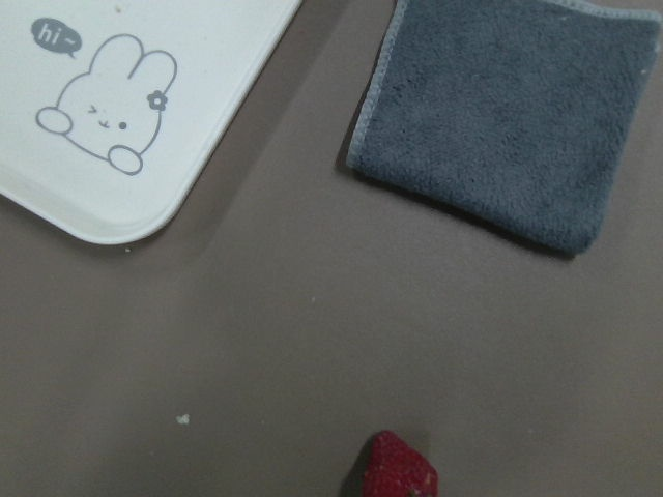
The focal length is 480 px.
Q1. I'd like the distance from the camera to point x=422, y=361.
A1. approximately 22 centimeters

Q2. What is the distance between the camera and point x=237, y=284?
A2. approximately 23 centimeters

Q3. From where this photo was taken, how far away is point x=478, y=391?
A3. approximately 22 centimeters

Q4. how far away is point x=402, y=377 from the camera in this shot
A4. approximately 22 centimeters

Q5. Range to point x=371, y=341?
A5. approximately 23 centimeters

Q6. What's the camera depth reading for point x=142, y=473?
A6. approximately 22 centimeters

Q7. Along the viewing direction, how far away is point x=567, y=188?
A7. approximately 22 centimeters

